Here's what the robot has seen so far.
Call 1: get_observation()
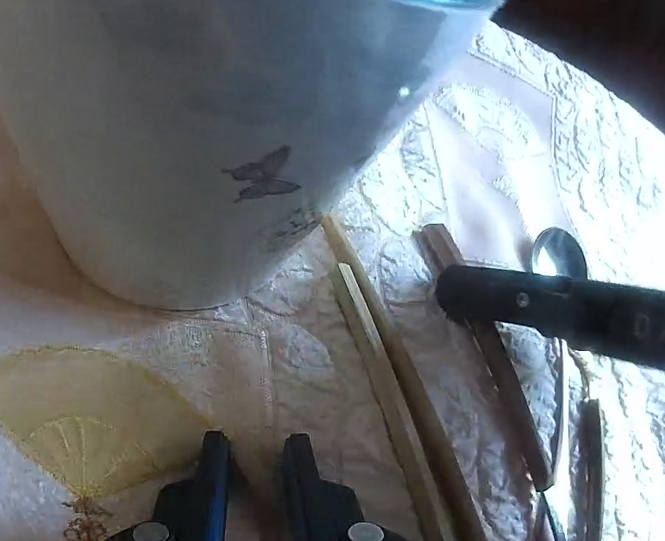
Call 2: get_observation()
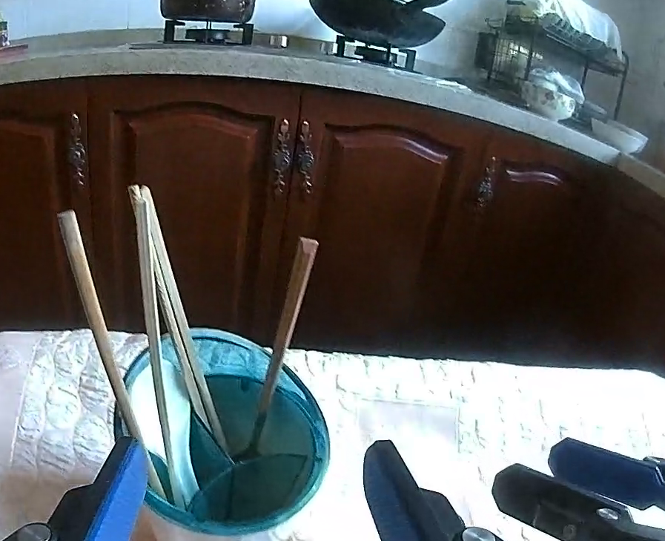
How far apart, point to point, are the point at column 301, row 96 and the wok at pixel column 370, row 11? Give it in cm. Roughly 30.7 centimeters.
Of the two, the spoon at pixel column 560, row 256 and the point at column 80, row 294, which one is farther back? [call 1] The spoon at pixel column 560, row 256 sits farther back.
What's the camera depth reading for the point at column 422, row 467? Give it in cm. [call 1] 13.1 centimeters, roughly.
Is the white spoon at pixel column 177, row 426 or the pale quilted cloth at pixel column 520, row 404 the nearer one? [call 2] The white spoon is in front.
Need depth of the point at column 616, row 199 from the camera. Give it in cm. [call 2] The point at column 616, row 199 sits about 98.1 centimeters away.
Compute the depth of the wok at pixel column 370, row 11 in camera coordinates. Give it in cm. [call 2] Around 90.6 centimeters.
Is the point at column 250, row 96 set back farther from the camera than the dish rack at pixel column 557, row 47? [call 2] No.
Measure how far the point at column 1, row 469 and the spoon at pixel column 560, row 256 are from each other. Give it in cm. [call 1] The distance is about 24.3 centimeters.
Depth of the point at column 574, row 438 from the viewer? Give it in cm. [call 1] 16.9 centimeters from the camera.
